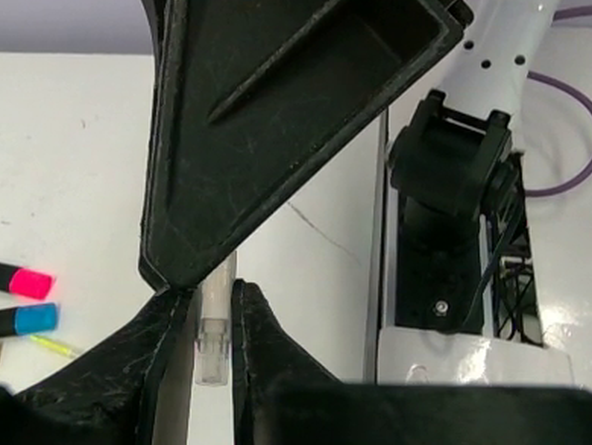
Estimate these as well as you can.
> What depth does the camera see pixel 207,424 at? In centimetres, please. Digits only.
46.1
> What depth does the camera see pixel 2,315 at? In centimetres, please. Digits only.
50.6
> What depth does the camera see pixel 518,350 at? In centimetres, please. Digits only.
48.7
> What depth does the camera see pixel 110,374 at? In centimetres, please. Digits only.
8.4
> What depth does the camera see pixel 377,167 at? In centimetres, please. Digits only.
60.5
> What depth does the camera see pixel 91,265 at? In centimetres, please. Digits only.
55.2
